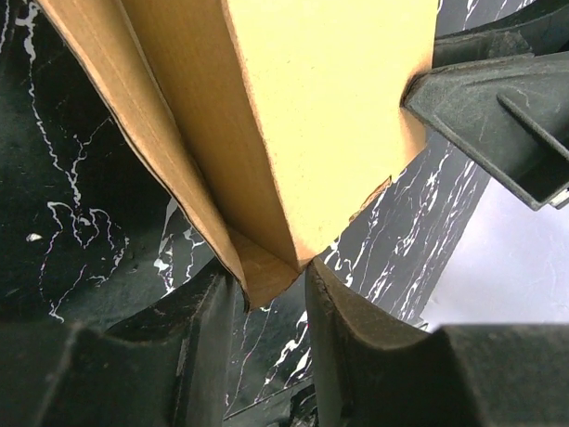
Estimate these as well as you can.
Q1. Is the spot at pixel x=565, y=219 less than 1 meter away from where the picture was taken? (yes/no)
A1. Yes

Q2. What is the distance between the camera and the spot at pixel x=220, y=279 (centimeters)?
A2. Its depth is about 10.8 centimeters.

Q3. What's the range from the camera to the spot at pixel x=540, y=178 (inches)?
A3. Roughly 6.2 inches.

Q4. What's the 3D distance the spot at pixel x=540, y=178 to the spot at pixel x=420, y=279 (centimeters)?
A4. Around 35.9 centimeters, point to point.

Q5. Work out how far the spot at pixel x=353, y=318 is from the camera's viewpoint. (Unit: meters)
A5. The depth is 0.081 meters.

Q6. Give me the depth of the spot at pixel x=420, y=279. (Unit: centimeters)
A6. The depth is 49.3 centimeters.

